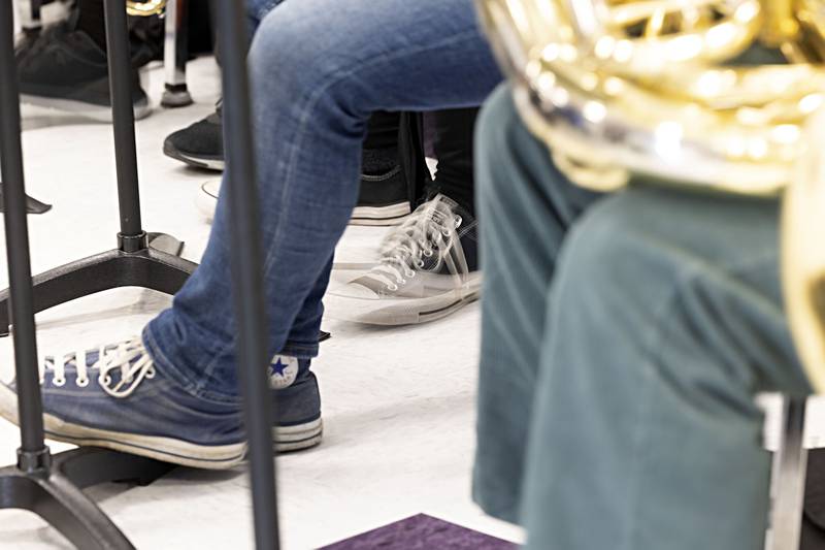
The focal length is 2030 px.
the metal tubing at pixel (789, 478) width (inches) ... 0.9
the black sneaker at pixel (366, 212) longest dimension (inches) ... 11.3
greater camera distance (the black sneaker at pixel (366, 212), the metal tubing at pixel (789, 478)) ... black sneaker
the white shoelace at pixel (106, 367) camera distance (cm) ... 185.8
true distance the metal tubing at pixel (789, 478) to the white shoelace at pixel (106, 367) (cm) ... 67.7
